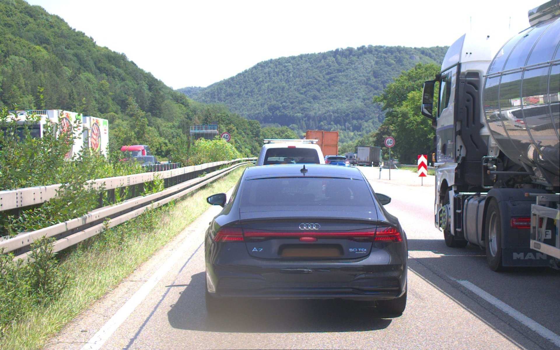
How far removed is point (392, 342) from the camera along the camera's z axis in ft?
26.2

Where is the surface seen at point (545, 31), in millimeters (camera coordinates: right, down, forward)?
(3413, -1776, 12773)

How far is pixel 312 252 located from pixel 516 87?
5.69m

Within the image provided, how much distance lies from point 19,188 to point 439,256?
6729 mm

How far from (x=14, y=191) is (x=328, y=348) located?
3.78 meters

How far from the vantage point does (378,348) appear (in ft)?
25.4

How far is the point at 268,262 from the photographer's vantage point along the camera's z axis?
8334 millimetres

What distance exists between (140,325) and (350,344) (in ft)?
6.54

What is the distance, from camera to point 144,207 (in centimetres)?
1772

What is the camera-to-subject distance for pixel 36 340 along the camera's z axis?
7.58 meters

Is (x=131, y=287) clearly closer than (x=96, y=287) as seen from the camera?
No

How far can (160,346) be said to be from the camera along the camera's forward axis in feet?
25.4

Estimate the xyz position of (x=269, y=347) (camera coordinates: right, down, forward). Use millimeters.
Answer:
(-64, 1385, 7915)

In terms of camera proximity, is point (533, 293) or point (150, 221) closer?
point (533, 293)

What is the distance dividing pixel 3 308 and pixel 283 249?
2300mm

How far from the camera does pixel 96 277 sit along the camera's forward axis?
10.9m

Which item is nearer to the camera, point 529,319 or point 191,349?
point 191,349

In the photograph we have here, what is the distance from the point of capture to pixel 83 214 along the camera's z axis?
11726 millimetres

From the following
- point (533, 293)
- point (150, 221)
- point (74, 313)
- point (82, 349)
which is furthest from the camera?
point (150, 221)

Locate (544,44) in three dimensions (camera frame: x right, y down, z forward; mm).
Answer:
(3234, -1534, 12140)

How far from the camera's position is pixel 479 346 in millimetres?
7848

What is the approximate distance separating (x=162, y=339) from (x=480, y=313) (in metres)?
3.26

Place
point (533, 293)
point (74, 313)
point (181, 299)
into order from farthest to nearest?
point (533, 293) → point (181, 299) → point (74, 313)
